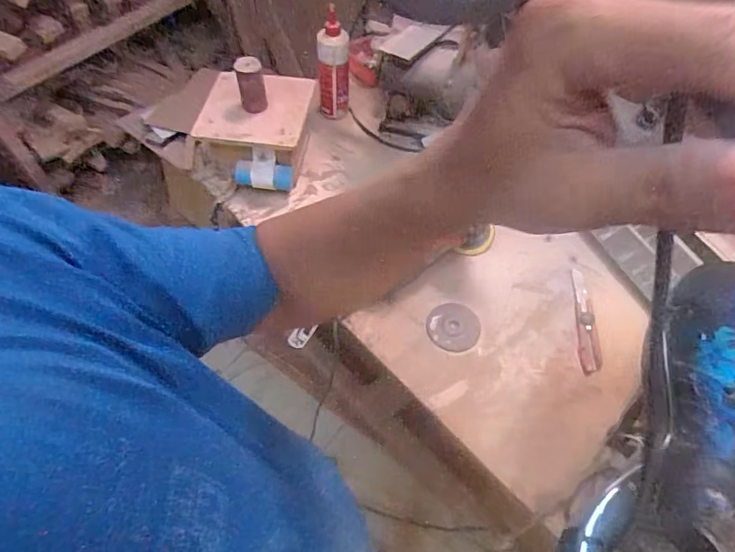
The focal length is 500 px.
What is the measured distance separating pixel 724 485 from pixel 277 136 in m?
0.81

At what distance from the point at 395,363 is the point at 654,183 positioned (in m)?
0.69

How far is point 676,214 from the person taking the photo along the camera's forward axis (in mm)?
130

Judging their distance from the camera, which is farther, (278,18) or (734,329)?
(278,18)

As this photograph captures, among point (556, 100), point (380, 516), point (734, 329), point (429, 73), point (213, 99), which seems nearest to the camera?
point (556, 100)

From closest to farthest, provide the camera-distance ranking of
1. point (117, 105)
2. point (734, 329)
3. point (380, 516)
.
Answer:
1. point (734, 329)
2. point (380, 516)
3. point (117, 105)

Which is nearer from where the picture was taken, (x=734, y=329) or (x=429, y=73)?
(x=734, y=329)

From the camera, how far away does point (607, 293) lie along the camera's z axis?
866 millimetres

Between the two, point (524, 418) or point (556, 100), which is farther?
point (524, 418)

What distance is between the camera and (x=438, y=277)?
35.07 inches

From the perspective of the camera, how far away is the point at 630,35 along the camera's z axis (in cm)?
13.0

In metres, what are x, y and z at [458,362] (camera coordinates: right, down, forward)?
(0.145, 0.138, 0.805)

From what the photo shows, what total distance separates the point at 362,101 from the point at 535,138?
42.41 inches

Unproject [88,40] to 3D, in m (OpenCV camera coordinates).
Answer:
(-0.949, -0.799, 1.712)

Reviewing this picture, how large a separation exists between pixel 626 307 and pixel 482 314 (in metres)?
0.24

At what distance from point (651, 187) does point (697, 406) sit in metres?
0.39

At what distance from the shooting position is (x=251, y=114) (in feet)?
3.10

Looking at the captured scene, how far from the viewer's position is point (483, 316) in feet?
2.79

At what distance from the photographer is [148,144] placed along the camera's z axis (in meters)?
1.61

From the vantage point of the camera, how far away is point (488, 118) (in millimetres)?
168

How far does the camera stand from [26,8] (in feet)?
5.00

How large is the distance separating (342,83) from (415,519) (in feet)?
3.35

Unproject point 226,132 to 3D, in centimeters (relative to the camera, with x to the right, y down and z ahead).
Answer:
(-26.0, -26.5, 92.7)
